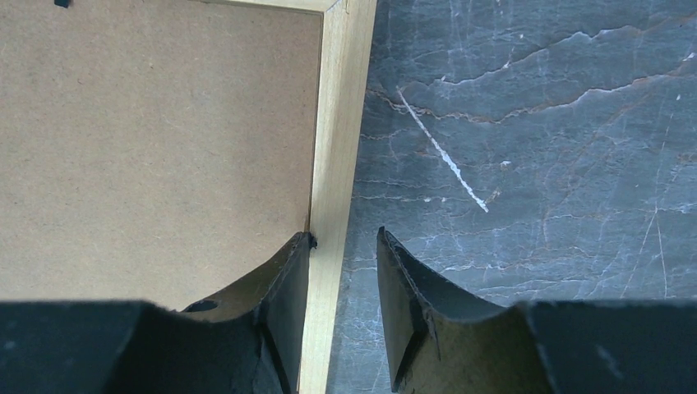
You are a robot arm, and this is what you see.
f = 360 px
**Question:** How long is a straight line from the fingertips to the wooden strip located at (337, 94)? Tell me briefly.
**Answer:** About 5.9 centimetres.

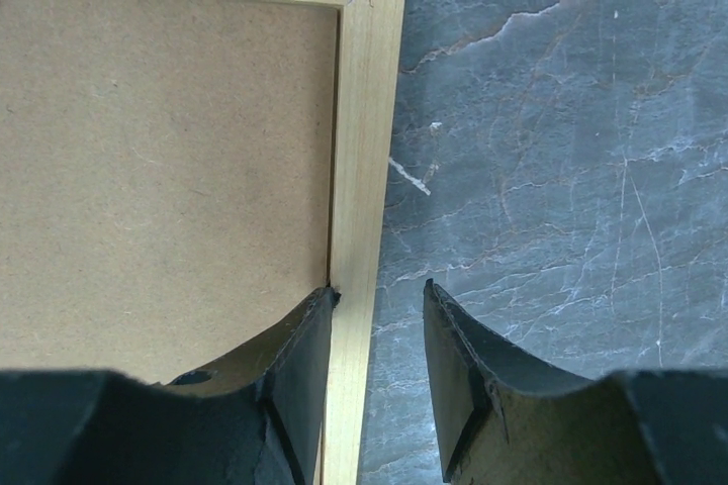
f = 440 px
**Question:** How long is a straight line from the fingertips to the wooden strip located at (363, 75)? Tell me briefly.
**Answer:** About 7.0 centimetres.

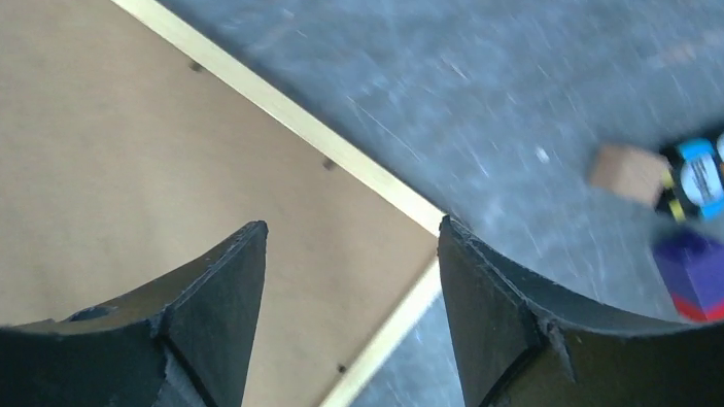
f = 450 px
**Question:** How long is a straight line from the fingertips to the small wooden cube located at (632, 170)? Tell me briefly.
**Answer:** About 21.9 centimetres.

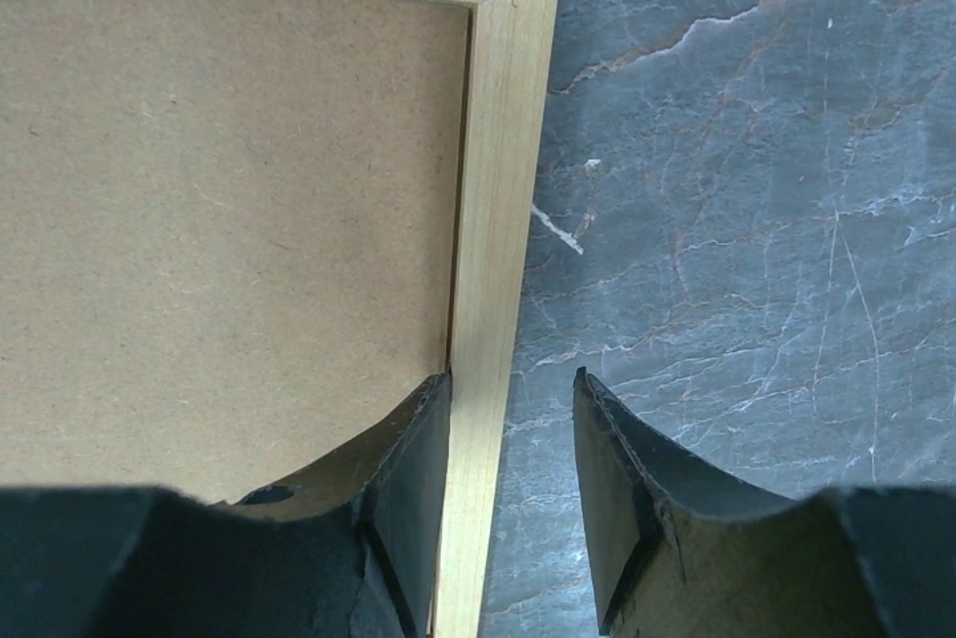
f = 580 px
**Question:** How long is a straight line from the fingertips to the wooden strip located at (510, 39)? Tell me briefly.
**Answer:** About 8.1 centimetres.

